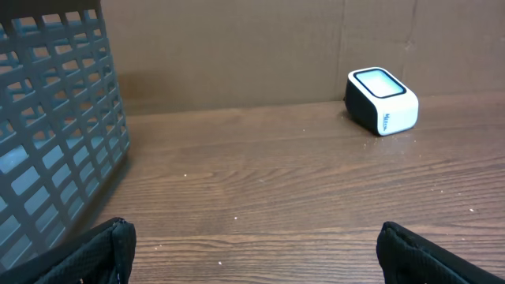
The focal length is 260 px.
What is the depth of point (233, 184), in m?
0.379
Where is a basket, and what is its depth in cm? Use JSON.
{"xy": [47, 135], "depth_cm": 25.1}
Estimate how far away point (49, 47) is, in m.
0.243
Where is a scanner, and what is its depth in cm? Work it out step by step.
Pixel: (382, 100)
Endpoints: (347, 75), (410, 128)
Size in pixels = √((410 - 347)² + (128 - 75)²) = 82 px
Physical size ≈ 14.8 cm
Distance = focal length · physical size / size in pixels = 260 · 14.8 / 82 = 46.9 cm
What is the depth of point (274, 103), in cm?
62.5
